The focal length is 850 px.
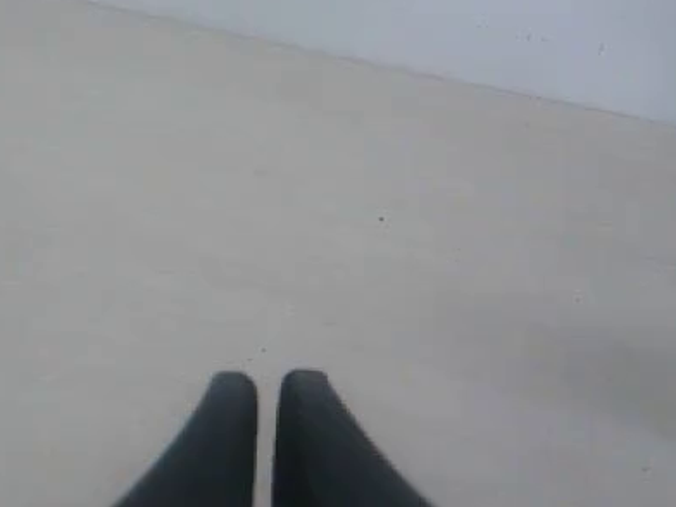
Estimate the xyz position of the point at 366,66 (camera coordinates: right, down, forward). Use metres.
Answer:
(0.022, -0.145, 0.660)

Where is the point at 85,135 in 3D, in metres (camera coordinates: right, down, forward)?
(-0.152, -0.071, 0.501)

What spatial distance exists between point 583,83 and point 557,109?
2.7 centimetres

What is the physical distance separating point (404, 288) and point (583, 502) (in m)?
0.14

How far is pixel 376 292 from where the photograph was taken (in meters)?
0.43

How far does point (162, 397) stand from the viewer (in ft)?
1.13

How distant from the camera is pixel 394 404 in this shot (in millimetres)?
367

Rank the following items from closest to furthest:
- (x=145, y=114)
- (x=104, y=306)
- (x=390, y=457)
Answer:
(x=390, y=457)
(x=104, y=306)
(x=145, y=114)

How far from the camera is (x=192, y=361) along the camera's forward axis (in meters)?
0.36

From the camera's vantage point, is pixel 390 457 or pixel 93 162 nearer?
pixel 390 457

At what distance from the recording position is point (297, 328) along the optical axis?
1.296 feet

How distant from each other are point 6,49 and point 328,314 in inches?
12.86

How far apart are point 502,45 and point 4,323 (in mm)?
430

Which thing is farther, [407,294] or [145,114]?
[145,114]

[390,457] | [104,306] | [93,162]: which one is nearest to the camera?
[390,457]

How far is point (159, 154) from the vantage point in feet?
1.64

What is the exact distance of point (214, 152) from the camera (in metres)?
0.51

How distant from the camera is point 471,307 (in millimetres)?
434

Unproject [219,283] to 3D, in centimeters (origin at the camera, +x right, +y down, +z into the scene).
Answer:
(-5.8, 1.5, 41.1)

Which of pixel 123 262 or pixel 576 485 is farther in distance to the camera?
pixel 123 262

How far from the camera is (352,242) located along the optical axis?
1.512 ft

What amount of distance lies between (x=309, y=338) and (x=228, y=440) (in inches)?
11.83

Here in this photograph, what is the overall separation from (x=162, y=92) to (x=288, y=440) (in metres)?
0.50
